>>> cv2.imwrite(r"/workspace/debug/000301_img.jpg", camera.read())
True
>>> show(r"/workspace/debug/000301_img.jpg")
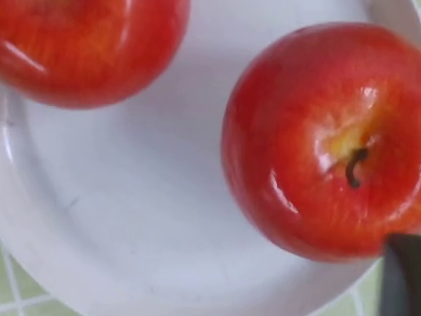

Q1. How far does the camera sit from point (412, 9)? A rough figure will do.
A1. 10 inches.

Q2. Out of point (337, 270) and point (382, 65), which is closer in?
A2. Point (382, 65).

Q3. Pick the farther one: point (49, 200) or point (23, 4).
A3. Point (49, 200).

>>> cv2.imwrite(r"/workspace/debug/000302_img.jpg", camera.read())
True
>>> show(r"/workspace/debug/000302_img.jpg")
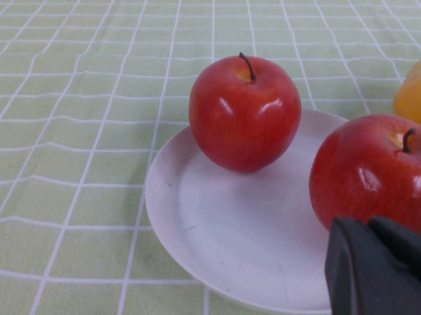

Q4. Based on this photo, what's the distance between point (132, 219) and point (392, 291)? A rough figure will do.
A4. 9 inches.

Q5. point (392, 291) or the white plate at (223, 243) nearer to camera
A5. Point (392, 291).

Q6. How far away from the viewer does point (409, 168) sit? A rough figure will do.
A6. 8 inches.

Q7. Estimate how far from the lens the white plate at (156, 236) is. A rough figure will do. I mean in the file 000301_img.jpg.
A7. 11 inches.

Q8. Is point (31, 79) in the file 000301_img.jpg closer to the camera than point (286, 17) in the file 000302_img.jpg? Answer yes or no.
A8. Yes.

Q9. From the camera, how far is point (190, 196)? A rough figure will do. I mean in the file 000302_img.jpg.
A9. 11 inches.

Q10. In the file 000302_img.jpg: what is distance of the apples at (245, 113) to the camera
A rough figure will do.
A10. 10 inches.

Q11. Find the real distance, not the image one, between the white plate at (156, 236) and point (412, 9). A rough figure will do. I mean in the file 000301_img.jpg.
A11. 5 inches.

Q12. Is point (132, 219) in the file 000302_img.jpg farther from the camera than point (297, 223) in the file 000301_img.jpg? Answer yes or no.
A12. Yes.

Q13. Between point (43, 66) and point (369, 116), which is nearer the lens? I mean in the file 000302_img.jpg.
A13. Point (369, 116).

